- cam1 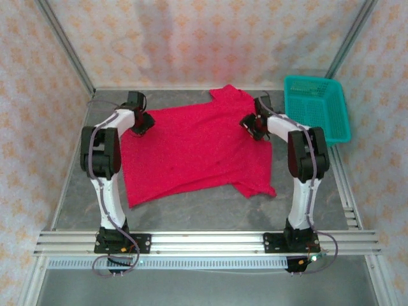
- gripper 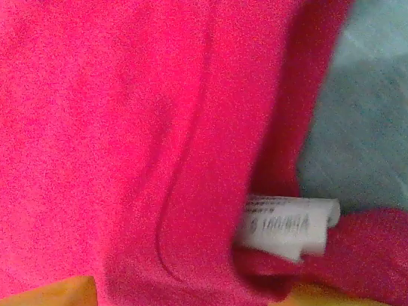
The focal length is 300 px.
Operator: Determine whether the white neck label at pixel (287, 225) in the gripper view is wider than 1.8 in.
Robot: no
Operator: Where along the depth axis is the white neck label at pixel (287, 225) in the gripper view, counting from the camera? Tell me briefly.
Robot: 2.7 in from the camera.
